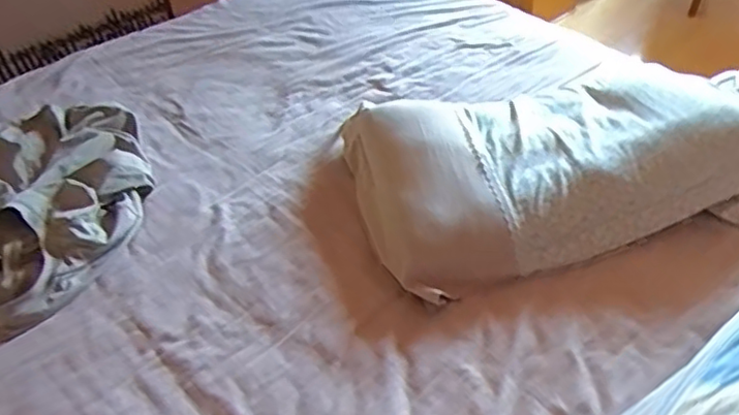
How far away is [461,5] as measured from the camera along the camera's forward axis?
1.736 metres

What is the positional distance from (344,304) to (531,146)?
421 mm

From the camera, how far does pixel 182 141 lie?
4.479 feet

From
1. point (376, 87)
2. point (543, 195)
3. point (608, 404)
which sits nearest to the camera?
point (608, 404)

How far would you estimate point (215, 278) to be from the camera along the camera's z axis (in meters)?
1.126

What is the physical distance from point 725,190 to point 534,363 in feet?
1.506

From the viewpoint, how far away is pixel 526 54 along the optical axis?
151.1cm

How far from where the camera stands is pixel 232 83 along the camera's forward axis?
5.178ft

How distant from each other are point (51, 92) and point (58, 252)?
1.840 ft

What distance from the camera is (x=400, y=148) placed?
1.161 meters

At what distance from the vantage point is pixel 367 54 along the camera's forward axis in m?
1.532

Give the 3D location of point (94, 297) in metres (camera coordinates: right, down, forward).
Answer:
(-0.413, 0.138, 1.090)

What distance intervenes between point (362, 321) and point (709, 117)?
669 millimetres

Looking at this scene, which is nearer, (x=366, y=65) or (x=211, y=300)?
(x=211, y=300)

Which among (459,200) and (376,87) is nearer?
(459,200)

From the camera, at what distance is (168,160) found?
132.7 cm

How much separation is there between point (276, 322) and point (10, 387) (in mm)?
354

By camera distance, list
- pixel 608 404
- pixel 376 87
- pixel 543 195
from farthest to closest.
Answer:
pixel 376 87, pixel 543 195, pixel 608 404

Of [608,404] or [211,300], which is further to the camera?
[211,300]

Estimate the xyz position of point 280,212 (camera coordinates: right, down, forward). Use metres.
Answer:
(-0.150, 0.008, 1.200)

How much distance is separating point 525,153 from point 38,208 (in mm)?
817

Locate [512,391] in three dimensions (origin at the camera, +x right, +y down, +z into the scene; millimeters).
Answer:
(197, 253, 899)

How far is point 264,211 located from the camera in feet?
3.907
